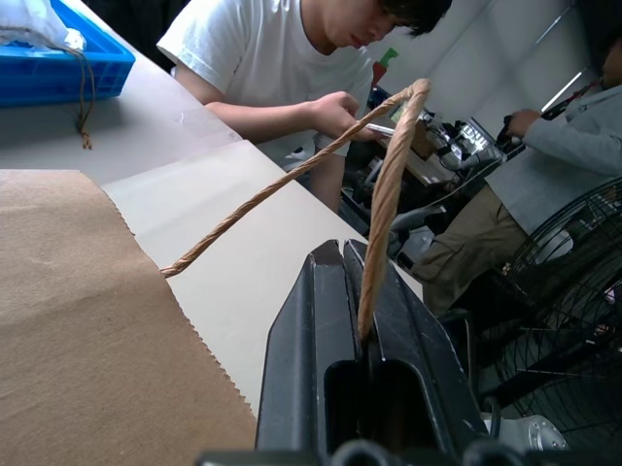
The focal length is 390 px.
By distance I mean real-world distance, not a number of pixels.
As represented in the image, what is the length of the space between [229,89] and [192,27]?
12.5 cm

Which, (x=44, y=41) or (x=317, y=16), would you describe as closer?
(x=44, y=41)

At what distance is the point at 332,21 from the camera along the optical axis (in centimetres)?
70.9

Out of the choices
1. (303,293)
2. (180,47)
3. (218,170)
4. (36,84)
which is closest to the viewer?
(303,293)

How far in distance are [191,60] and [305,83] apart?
0.230 m

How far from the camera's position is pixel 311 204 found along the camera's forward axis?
1.990ft

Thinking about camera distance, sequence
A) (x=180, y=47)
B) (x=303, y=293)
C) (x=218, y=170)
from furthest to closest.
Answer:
(x=180, y=47)
(x=218, y=170)
(x=303, y=293)

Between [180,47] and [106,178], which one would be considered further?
[180,47]

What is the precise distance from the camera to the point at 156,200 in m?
0.360

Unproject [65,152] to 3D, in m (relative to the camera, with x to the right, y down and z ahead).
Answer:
(-0.212, -0.070, 0.326)

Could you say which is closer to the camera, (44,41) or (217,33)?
(44,41)

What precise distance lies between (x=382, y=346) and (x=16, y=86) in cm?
38.2

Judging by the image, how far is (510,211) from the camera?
1180 mm

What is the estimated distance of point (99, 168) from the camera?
13.39 inches

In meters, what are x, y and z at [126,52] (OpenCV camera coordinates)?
(-0.205, -0.201, 0.419)

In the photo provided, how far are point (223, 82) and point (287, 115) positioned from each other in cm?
14.0

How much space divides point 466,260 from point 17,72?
1206 millimetres

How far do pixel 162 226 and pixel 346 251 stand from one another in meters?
0.286

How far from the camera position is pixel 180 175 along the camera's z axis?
418mm

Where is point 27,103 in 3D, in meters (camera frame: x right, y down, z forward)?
(-0.250, -0.115, 0.332)

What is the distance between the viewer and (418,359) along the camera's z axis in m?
0.060

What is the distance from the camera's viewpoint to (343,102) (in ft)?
2.318

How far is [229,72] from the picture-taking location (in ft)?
2.367
